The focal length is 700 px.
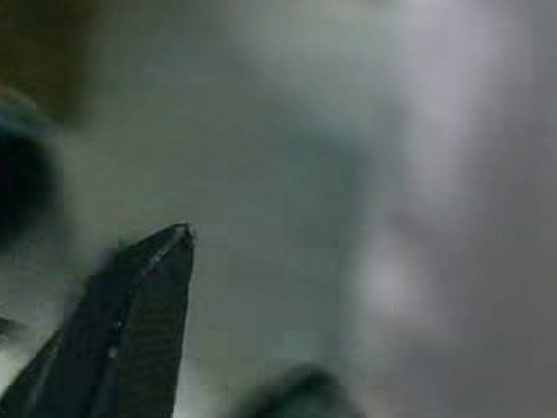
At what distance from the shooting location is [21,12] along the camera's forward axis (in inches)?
28.61

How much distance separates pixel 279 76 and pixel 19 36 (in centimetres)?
27.4

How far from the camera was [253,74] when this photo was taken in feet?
2.307

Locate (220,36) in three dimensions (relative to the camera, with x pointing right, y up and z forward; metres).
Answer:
(-0.060, 0.179, 0.712)

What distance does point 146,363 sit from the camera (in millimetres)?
88

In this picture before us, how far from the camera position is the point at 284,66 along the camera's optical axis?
70.0cm

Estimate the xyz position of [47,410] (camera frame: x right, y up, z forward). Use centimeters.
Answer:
(-2.3, -2.0, 7.3)

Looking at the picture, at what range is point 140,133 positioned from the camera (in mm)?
715

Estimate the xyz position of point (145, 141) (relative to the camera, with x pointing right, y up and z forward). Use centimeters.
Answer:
(-13.5, 6.9, 71.4)

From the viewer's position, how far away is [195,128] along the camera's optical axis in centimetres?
70.6

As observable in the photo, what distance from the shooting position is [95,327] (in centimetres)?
8.3

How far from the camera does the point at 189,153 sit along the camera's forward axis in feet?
2.308

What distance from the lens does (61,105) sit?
0.734 m

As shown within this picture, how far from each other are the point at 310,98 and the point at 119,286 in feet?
2.028
